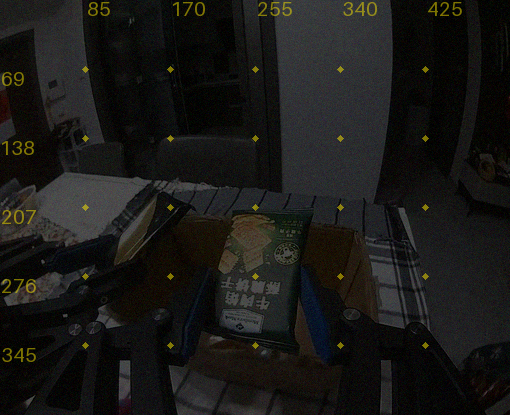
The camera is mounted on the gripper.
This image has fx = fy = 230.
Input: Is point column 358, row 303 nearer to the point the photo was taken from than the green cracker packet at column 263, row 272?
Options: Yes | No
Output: No
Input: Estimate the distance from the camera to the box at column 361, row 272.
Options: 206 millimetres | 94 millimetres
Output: 206 millimetres
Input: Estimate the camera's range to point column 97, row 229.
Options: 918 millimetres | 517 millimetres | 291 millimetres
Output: 517 millimetres
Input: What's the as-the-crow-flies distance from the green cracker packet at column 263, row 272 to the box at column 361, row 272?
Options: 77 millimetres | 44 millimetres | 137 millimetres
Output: 137 millimetres
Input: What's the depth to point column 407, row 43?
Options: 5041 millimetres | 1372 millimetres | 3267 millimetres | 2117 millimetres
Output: 2117 millimetres
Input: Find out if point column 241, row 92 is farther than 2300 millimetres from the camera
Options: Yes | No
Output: No
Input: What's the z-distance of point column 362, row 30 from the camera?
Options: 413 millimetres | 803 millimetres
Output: 803 millimetres
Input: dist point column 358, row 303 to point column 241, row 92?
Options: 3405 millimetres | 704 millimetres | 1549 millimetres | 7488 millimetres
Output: 1549 millimetres
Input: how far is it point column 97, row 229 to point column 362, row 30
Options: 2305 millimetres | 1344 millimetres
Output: 1344 millimetres
